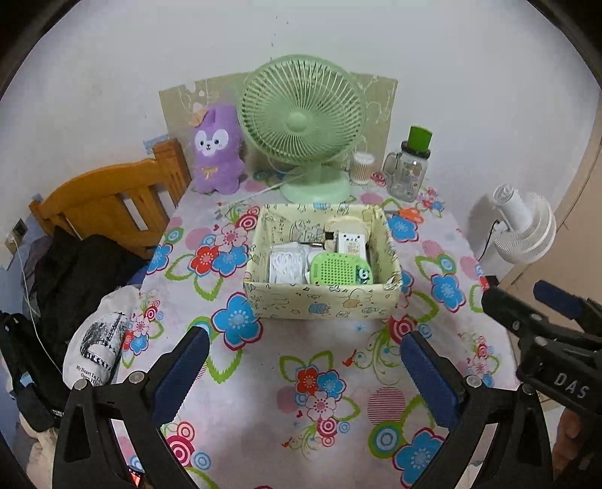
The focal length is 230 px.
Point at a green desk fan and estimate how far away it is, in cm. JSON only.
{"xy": [301, 107], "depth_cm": 29.4}
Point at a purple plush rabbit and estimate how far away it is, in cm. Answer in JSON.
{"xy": [218, 136], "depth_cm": 44.9}
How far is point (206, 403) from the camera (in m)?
0.26
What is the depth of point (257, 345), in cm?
31.8
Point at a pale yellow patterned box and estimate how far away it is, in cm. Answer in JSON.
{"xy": [283, 223], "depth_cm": 37.9}
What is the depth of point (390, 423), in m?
0.24
